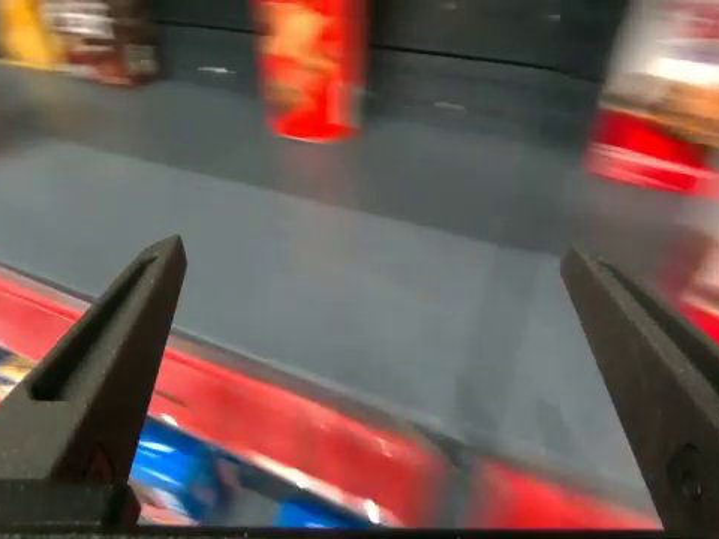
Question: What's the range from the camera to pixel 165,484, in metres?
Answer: 0.448

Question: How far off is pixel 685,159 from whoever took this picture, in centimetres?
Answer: 35.7

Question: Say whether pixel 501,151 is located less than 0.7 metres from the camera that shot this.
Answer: yes

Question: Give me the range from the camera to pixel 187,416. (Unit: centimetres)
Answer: 24.9

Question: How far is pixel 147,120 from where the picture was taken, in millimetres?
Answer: 433

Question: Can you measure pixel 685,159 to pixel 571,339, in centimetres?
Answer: 20.0

